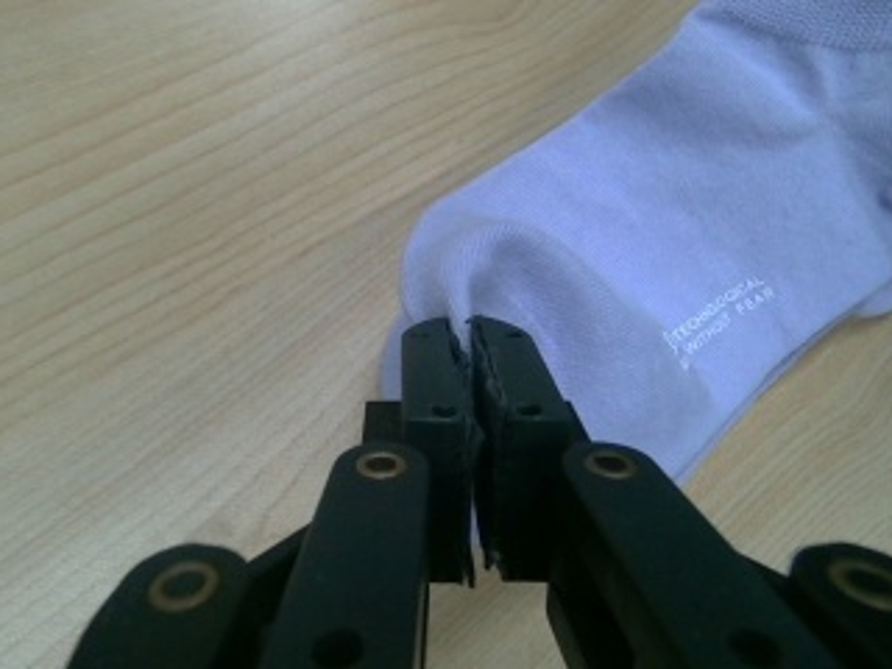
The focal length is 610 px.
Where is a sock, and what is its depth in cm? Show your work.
Location: (717, 218)
Opposite edges: (610, 89), (812, 341)
Span in the image = sqrt((812 - 610)^2 + (341 - 89)^2) = 323 px
True span: about 9.0 cm
Distance = focal length * true span / span in the image = 610 * 9.0 / 323 = 17.0 cm
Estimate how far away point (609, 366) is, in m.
0.131
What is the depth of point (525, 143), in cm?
19.8
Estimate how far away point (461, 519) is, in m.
0.079
